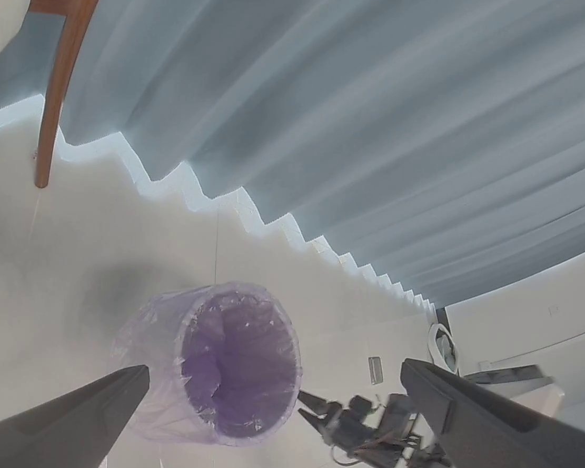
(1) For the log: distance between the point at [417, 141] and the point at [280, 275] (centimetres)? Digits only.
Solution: 54.5
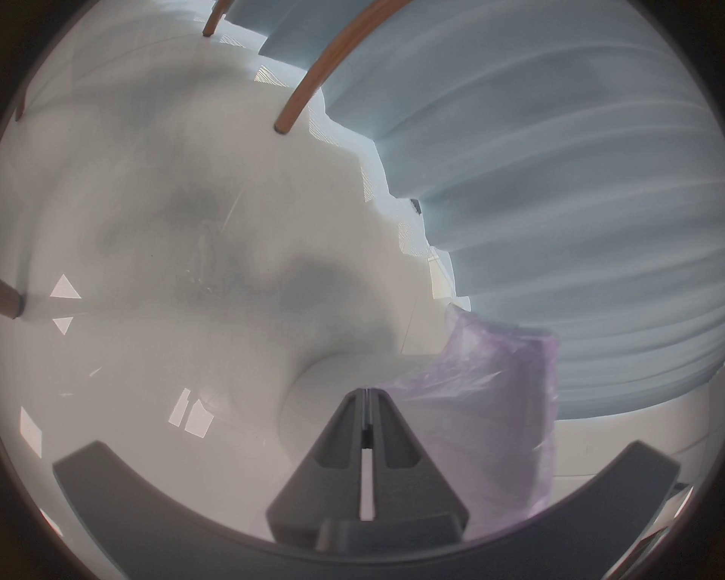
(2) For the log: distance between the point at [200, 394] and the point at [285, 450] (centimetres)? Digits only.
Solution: 12.6
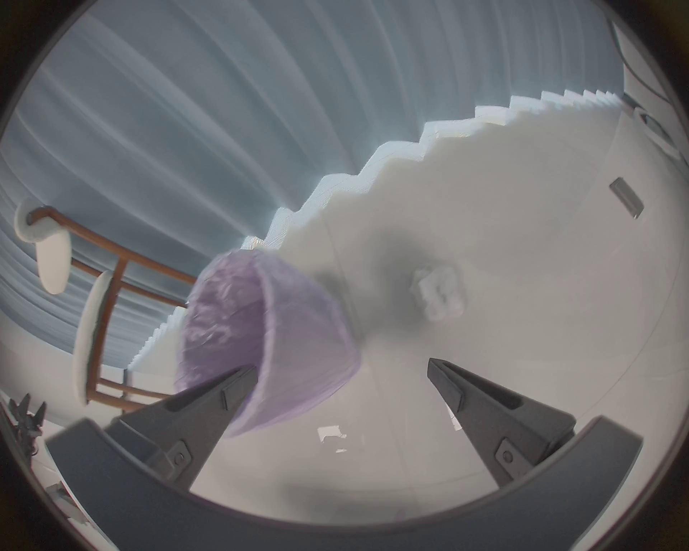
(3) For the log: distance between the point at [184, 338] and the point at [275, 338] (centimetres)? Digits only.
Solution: 21.6
